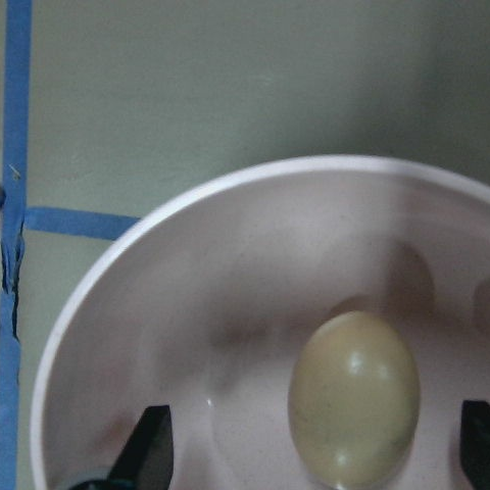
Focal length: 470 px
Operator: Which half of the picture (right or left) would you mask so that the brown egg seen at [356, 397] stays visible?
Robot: left
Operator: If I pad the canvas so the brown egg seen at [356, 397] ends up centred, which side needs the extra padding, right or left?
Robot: right
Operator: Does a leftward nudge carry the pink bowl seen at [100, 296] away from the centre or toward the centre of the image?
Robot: away from the centre
